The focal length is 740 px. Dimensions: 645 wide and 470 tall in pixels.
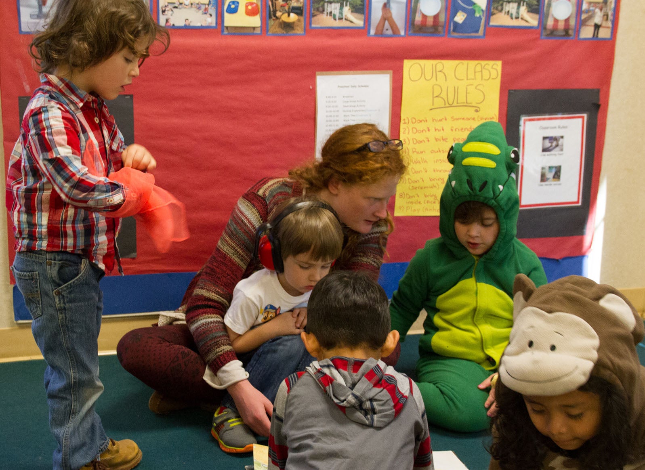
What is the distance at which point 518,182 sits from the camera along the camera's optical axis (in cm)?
280

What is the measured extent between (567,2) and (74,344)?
209 cm

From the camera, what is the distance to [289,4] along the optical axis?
2468 millimetres

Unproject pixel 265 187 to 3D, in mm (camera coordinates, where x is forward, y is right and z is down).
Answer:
(2150, -164, -135)

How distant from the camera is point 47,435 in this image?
6.72ft

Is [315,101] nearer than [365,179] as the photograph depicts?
No

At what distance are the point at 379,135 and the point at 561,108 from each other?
1.04 m

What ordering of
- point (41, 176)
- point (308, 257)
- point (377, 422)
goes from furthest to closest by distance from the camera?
point (308, 257)
point (41, 176)
point (377, 422)

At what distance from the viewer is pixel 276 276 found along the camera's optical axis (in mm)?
2036

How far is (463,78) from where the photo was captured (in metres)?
2.67

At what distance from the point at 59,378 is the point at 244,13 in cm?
135

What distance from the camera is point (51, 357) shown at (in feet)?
5.26

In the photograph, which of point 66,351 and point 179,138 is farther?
point 179,138

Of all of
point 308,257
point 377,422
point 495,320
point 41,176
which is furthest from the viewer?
point 495,320

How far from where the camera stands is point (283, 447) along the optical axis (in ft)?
4.44

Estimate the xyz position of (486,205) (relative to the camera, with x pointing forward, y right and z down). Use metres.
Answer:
(2.09, 0.46, -0.08)

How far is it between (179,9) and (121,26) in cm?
90

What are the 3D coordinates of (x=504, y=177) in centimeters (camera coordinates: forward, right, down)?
(207, 51, -16)

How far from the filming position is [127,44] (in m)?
1.56

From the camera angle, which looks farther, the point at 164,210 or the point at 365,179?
the point at 365,179

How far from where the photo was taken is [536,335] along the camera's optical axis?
1160 mm

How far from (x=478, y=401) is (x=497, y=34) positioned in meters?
1.34

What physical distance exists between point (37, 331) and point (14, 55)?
1.07 meters
